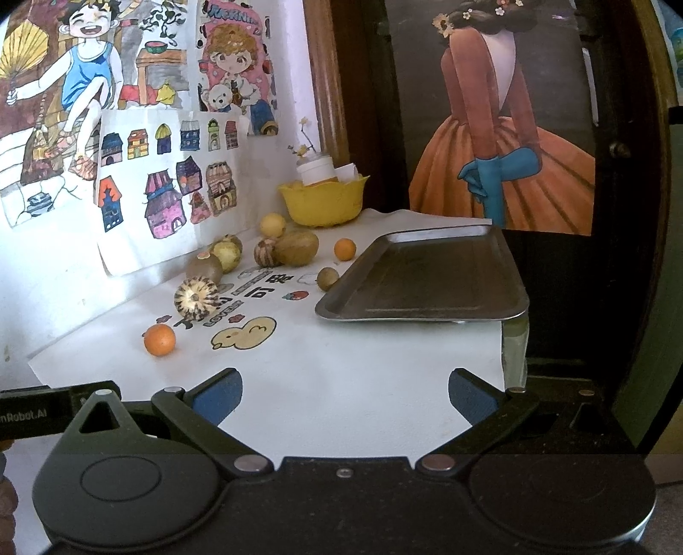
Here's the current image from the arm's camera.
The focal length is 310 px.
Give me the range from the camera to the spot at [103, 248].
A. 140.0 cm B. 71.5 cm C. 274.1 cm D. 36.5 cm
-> D
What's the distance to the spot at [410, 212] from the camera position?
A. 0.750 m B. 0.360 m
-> A
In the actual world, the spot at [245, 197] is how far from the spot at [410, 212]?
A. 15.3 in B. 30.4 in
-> A
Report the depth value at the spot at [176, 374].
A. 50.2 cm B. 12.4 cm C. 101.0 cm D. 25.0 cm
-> D
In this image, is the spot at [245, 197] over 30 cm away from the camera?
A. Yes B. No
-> A
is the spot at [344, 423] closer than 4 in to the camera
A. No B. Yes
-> A
